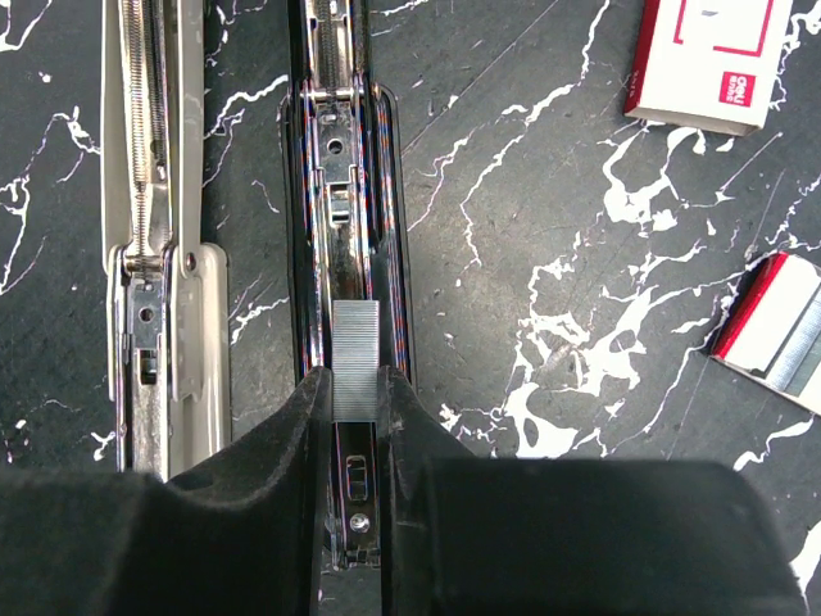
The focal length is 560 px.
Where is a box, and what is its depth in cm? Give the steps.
Position in the image: (710, 41)
Edges: (638, 46), (776, 70)
Size in the image = √((776 − 638)² + (70 − 46)²) = 140 px
Real size ≈ 4.1 cm
Distance from the camera = focal length × real size / size in the image = 560 × 4.1 / 140 = 16.4 cm
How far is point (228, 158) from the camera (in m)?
0.184
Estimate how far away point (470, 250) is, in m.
0.184
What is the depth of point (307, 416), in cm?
10.5
